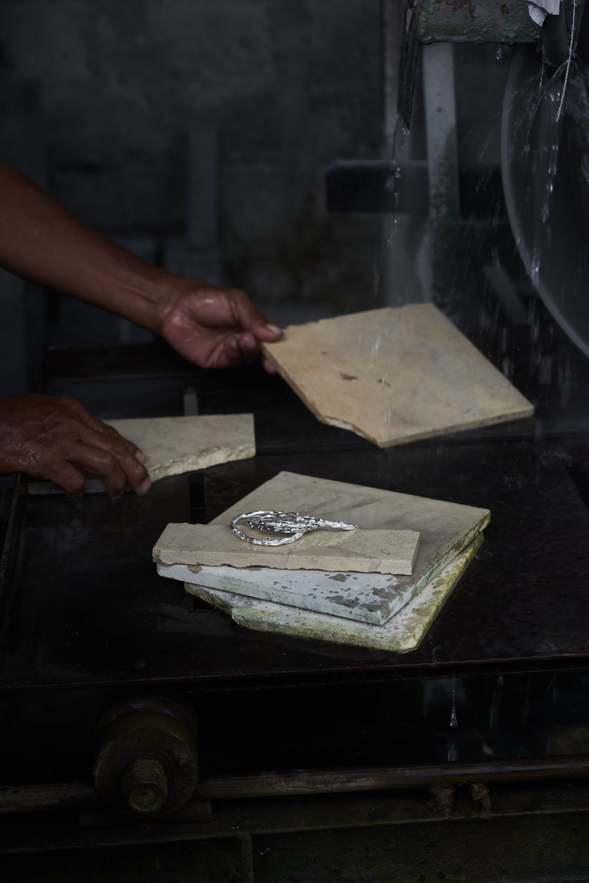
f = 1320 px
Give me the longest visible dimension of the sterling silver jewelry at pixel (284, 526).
9.0 centimetres

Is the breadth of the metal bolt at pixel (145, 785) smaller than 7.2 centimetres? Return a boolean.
true

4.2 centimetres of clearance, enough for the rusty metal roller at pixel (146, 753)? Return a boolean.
false

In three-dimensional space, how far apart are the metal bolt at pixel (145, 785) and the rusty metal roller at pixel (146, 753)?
2.0 centimetres

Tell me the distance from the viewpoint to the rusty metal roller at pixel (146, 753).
82.7 centimetres

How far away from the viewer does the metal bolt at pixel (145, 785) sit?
82.5 centimetres

